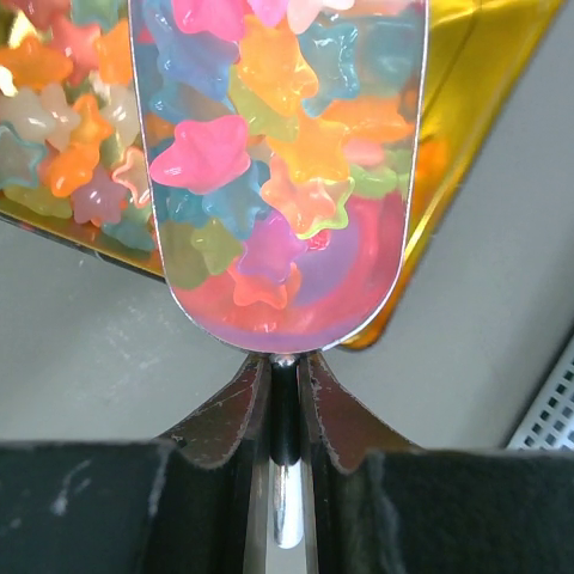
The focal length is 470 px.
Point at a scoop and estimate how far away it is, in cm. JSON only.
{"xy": [280, 107], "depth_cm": 10.1}
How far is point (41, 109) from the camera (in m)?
0.154
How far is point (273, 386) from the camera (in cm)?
11.3
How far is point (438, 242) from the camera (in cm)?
25.9
